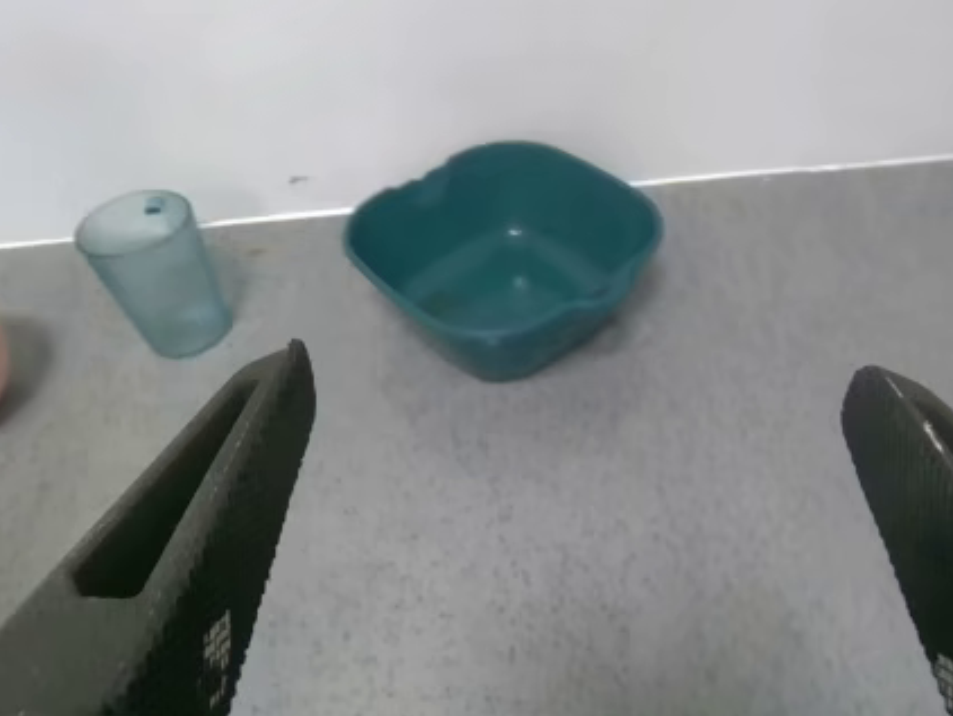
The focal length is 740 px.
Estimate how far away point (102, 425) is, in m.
0.56
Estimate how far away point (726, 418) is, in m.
0.52
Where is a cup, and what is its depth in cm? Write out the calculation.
Location: (138, 217)
Edge pixels: (115, 200), (215, 339)
Span in pixels = √((215 − 115)² + (339 − 200)²) = 171 px
Real span ≈ 12.8 cm
Distance = focal length × real span ÷ span in pixels = 740 × 12.8 ÷ 171 = 55.4 cm
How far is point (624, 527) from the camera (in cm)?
46.9
